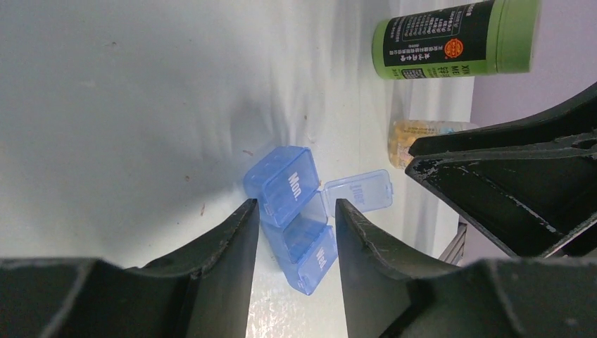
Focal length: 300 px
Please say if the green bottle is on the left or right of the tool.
I'd say right.
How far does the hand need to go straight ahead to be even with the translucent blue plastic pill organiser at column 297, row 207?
I'd say 0.5 cm.
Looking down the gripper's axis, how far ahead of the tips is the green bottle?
Around 11.4 cm forward.
